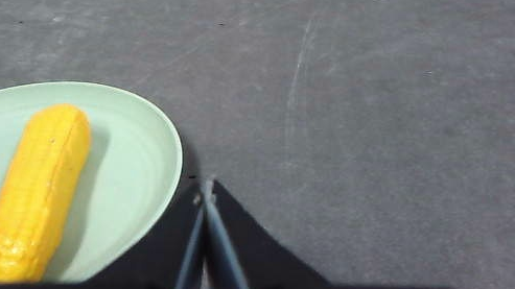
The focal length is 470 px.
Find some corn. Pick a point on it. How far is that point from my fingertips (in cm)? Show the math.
Where the fingertips would meet: pixel (205, 192), depth ≈ 13.4 cm
Corn: pixel (24, 233), depth ≈ 23.1 cm
Ahead = object depth − fingertip depth = 23.1 − 13.4 = 9.7 cm
Right of the fingertips ≈ -8.8 cm
Down from the fingertips ≈ 3.8 cm
Total distance = √(ahead² + right² + down²) = √(9.7² + (-8.8)² + 3.8²) = 13.6 cm
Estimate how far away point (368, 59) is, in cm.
44.2
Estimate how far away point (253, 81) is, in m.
0.415
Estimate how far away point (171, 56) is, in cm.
45.9
